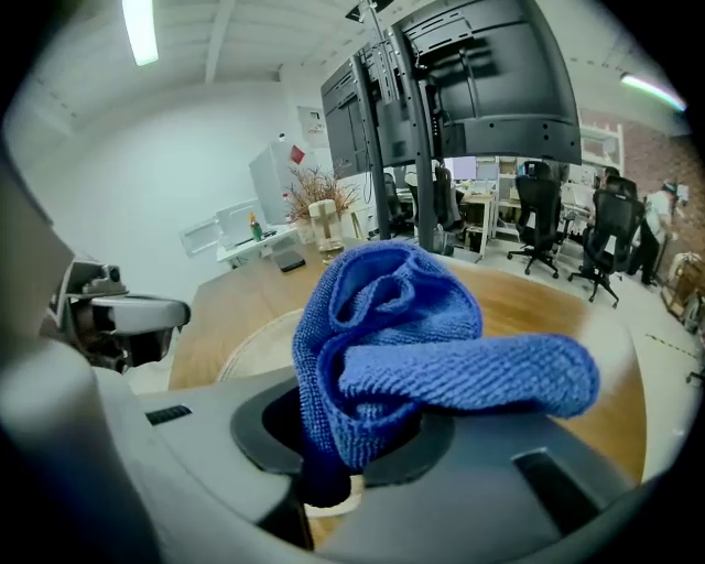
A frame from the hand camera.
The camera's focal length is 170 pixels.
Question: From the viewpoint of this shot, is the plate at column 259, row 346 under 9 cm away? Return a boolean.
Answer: false

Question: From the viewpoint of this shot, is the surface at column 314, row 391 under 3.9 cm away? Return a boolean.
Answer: false

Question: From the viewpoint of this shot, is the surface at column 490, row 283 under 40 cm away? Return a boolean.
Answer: true

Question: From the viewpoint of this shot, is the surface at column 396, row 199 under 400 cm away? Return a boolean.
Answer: true

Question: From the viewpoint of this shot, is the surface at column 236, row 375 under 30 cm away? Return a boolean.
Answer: true

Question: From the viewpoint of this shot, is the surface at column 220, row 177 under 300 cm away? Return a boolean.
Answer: true

